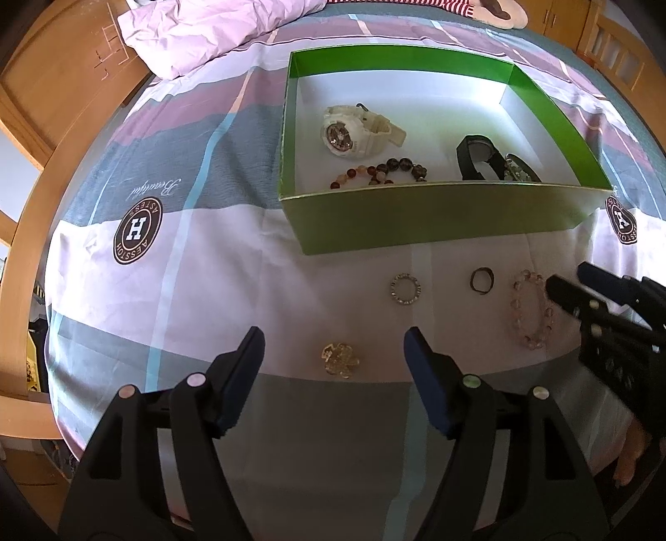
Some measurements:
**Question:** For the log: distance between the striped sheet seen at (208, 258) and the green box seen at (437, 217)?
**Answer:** 17.8 cm

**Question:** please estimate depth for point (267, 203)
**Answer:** 21.1 cm

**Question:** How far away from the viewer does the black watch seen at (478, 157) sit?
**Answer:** 20.2 cm

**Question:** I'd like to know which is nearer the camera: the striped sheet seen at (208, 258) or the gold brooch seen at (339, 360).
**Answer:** the gold brooch

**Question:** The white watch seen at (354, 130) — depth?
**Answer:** 18.8 cm

